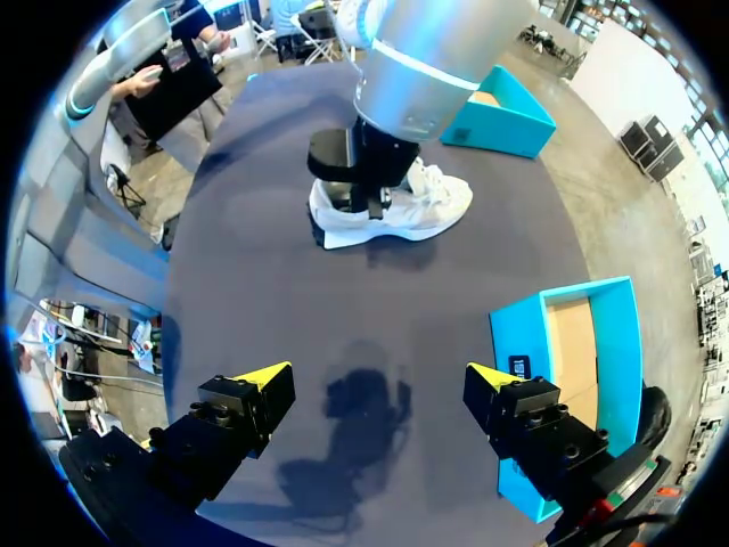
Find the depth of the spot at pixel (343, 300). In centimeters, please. Approximately 37.9 centimeters.
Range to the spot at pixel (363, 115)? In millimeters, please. Maybe 177 millimeters.
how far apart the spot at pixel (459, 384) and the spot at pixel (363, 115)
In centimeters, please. Roughly 38.6 centimeters in a straight line.
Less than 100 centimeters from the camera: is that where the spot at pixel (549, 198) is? yes
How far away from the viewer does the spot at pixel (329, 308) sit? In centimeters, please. The depth is 37.4 centimeters.
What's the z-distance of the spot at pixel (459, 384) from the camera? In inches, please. It's roughly 13.7 inches from the lens.
